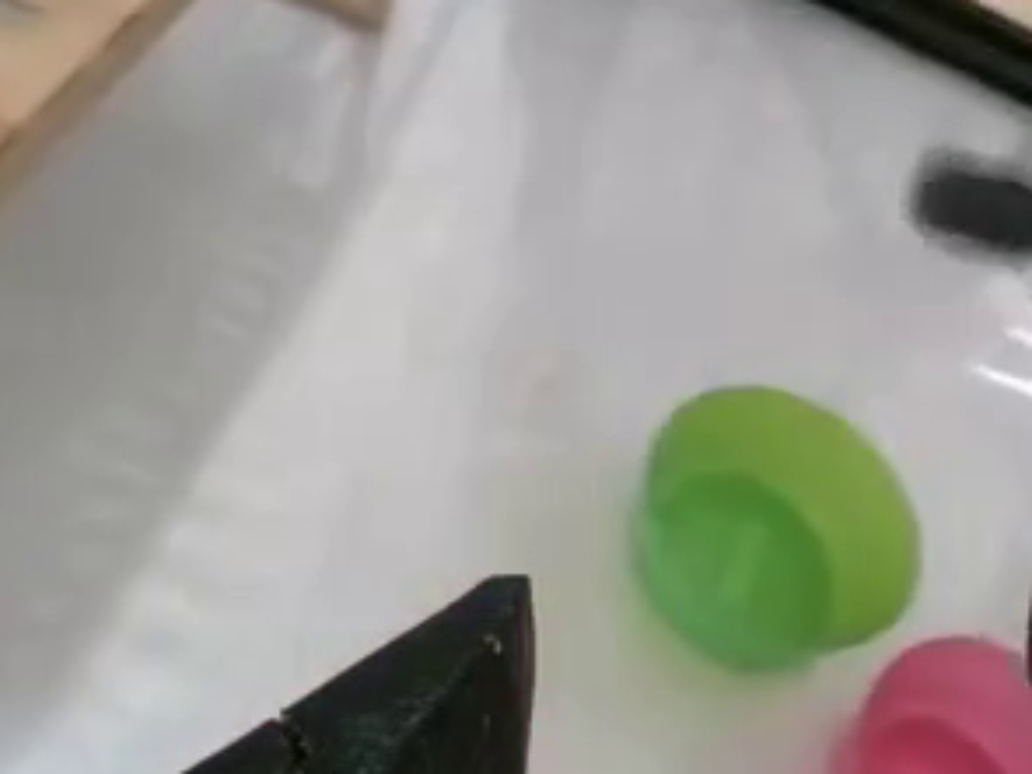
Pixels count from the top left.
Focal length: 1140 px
Q: Splitting the image down the middle and listing items per half, on which half's list, left or right, does the lime green bowl located at x=778, y=530 not appear?
A: left
Q: Hit the lime green bowl located at x=778, y=530 from its right side, as seen in the image: would it move toward the picture's middle?
A: yes
